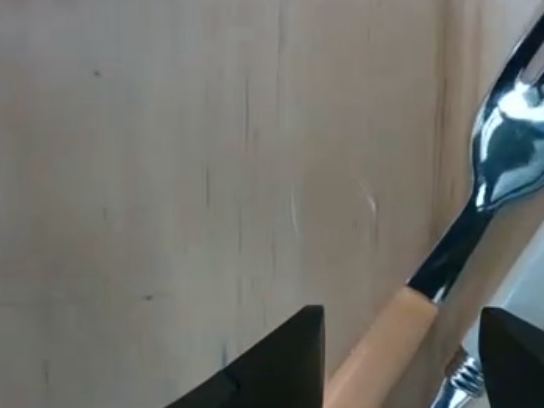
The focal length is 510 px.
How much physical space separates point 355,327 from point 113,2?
9.4 centimetres

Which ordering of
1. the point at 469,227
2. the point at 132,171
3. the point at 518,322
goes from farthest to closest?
1. the point at 132,171
2. the point at 469,227
3. the point at 518,322

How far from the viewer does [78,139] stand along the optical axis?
0.133 metres

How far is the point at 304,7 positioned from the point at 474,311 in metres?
0.080

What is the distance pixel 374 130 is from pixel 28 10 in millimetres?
84

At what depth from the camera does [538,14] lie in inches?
3.85

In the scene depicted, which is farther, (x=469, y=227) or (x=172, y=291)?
(x=172, y=291)

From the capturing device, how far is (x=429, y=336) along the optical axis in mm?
120

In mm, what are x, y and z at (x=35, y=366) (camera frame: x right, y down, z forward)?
(-67, 47, 155)

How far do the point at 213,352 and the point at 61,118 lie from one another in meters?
0.070

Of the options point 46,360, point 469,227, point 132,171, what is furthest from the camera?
point 46,360

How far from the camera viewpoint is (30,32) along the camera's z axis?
5.12 inches

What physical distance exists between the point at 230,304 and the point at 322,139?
0.161 feet

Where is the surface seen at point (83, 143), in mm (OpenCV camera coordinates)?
(-45, -14, 133)

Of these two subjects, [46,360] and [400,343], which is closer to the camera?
[400,343]

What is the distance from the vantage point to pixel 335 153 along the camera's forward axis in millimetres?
116

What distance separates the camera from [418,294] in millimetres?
117

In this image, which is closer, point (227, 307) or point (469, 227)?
point (469, 227)

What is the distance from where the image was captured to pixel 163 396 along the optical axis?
14.6cm

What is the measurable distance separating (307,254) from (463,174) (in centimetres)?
4.2

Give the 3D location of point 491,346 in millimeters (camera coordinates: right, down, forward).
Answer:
(42, 27, 90)

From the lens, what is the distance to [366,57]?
11.0 centimetres

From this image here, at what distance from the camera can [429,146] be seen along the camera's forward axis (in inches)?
4.33
